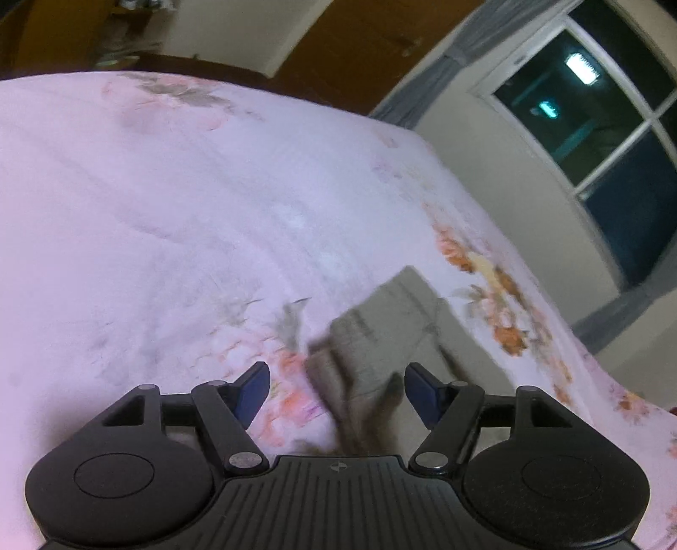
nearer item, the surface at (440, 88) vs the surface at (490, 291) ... the surface at (490, 291)
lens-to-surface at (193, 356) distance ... 14 centimetres
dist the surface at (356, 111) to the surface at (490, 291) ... 175 centimetres
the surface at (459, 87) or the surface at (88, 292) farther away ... the surface at (459, 87)
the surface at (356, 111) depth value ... 187 centimetres
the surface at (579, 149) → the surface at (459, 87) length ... 86 centimetres
